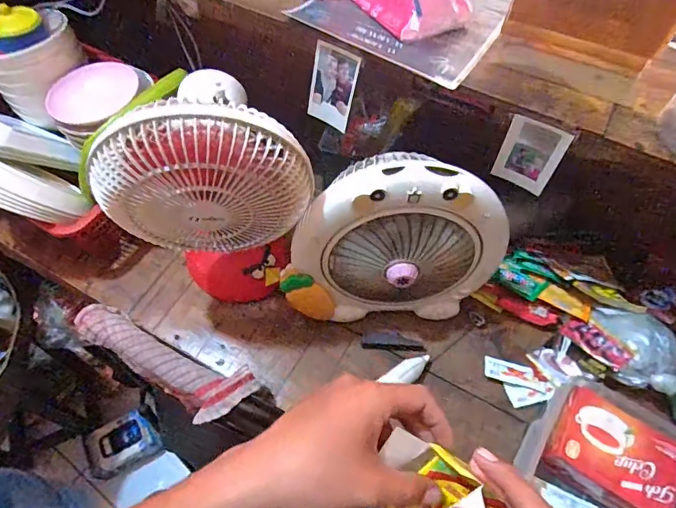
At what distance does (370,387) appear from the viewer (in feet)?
0.99

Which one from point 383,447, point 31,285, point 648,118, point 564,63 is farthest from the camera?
point 31,285

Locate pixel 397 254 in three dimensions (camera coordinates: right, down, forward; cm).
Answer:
(6.9, 0.0, 52.0)

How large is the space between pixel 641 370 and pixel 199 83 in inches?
25.14

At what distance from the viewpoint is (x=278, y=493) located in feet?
0.87

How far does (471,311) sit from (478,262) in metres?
0.13

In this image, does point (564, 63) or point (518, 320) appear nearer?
point (564, 63)

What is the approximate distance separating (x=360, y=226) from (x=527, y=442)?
311 mm

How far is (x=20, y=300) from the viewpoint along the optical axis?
3.249ft

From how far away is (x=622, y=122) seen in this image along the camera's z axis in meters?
0.44

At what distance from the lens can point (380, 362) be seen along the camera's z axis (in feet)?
2.08

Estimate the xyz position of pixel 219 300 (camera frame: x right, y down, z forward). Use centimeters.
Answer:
(-17.6, 6.9, 67.0)

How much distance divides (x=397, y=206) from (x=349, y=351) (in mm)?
257

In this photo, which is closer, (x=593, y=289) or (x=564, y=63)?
(x=564, y=63)

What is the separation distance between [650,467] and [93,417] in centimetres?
149.5

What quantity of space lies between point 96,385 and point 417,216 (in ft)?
4.50

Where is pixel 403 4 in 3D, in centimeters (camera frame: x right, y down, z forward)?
(6.9, -26.2, 47.6)

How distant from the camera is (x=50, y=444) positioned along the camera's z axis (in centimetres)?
135.6

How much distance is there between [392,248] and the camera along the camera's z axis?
51.5 cm

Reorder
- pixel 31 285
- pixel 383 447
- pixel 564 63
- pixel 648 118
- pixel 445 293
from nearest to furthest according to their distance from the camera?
pixel 383 447 → pixel 648 118 → pixel 564 63 → pixel 445 293 → pixel 31 285

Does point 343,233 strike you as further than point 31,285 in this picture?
No

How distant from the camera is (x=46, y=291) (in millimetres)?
966

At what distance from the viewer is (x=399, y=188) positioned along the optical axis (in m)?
0.45
